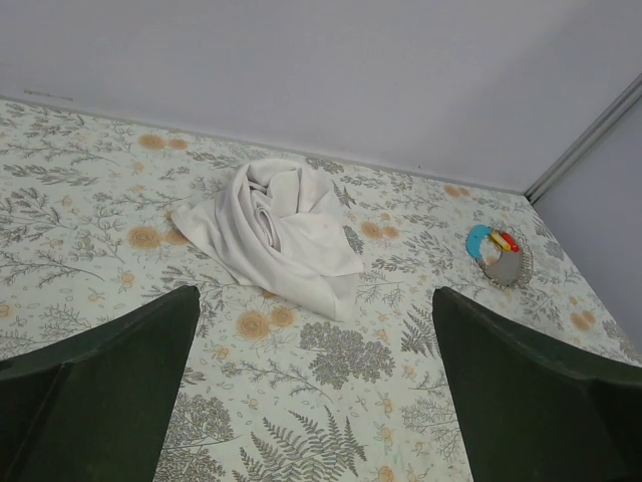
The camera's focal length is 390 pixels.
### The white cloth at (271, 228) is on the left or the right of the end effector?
left

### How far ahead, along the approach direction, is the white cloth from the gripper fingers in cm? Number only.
25.4

